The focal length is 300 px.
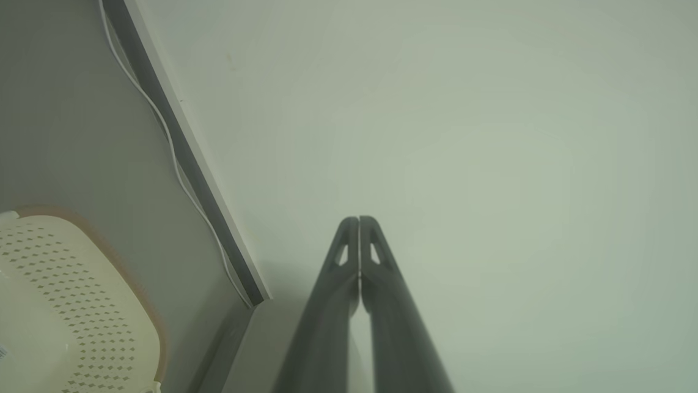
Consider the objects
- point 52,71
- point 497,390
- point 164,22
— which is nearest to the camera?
point 52,71

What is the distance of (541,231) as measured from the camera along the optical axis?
72.2 cm

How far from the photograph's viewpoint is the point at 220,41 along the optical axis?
1.945 ft

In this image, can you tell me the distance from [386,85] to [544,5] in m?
0.313

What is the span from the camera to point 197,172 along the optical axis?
73.4 cm

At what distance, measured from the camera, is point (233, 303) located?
897 mm

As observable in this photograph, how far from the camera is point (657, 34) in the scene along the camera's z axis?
499 mm

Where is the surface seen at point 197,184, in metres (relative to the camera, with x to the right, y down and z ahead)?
(-0.377, -0.030, 0.754)

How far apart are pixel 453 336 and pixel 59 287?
0.973 meters

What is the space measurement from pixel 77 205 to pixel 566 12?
914 mm

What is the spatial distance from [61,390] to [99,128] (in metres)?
0.431

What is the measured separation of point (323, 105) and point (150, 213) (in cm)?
43.6

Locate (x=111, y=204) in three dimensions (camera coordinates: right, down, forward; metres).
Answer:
(-0.443, 0.015, 0.561)

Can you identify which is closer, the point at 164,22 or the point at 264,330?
the point at 164,22

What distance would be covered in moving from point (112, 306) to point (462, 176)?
0.678 meters

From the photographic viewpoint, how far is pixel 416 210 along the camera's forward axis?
28.94 inches

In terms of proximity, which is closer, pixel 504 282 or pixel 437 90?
pixel 437 90

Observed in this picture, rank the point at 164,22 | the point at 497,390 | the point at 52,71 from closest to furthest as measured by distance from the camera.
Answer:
1. the point at 52,71
2. the point at 164,22
3. the point at 497,390

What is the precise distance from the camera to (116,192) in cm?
57.4

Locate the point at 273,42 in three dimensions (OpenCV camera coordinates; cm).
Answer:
(-14.5, -29.8, 58.3)

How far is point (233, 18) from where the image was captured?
57.0cm

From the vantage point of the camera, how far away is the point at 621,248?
70.4cm

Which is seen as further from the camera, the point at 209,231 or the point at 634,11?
the point at 209,231
